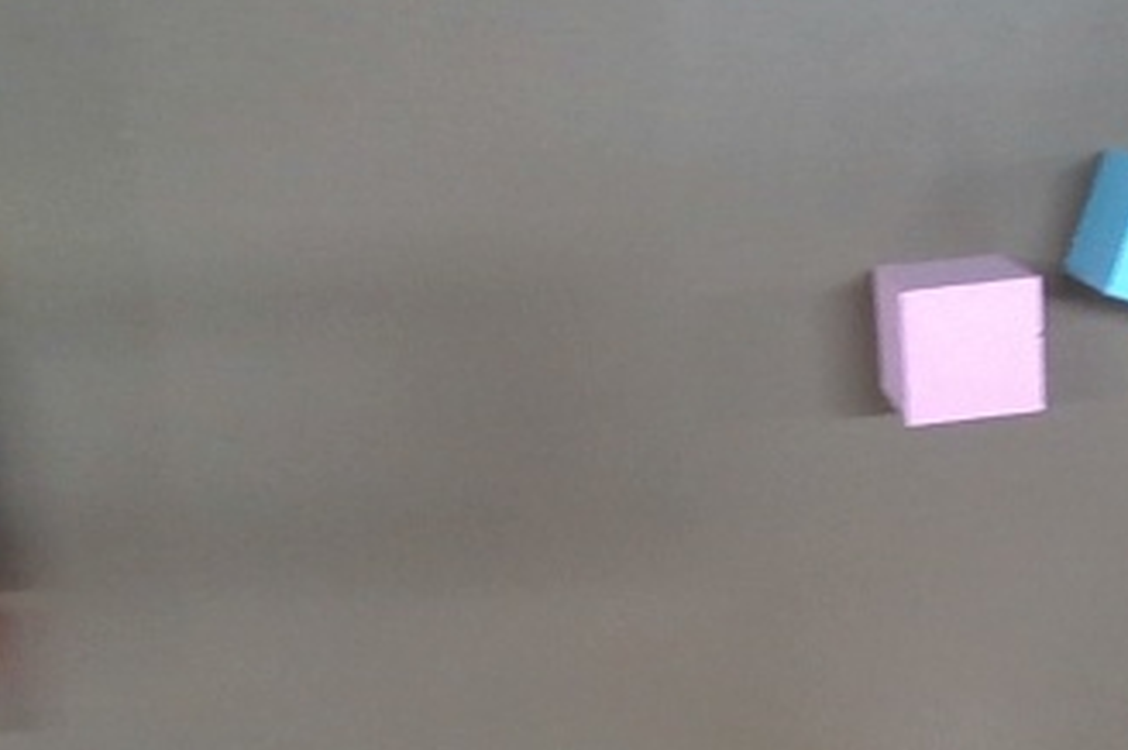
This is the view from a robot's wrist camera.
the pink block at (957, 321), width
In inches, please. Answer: 2.8
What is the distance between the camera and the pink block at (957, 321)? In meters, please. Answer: 0.570
